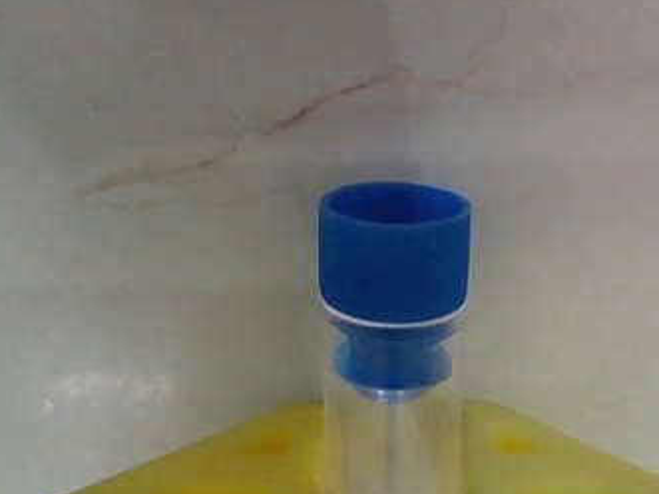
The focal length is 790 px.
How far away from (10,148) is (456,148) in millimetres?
49

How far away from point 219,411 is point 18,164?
0.037 metres

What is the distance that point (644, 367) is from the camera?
0.092m

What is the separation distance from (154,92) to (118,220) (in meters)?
0.015

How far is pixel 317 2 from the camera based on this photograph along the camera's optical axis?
0.080 m

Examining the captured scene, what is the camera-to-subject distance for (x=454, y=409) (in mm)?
87

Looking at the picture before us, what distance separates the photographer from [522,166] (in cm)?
8.5

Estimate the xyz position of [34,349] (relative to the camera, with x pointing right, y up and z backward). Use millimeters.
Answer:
(-34, -12, -95)

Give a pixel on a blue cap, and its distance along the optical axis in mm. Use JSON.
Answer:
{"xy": [393, 253], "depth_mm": 76}

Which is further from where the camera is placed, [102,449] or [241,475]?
[102,449]

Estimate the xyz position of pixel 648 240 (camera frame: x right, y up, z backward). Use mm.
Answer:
(36, 1, -87)

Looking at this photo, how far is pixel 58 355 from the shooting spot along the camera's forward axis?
0.096 metres

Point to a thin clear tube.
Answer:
(393, 447)

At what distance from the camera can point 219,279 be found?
0.091 m

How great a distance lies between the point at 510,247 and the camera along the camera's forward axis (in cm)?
8.8

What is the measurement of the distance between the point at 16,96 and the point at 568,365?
0.069 m

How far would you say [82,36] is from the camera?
8.3 cm
